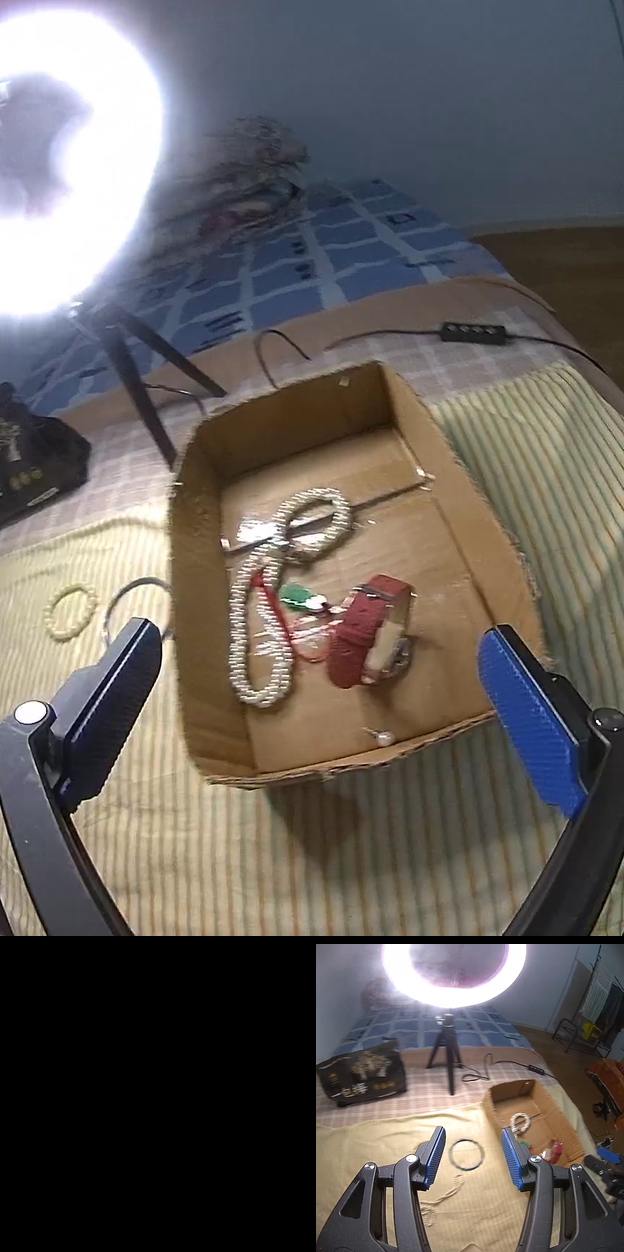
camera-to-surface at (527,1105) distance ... 38.9 cm
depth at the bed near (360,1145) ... 24.5 cm
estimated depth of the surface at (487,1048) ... 54.8 cm
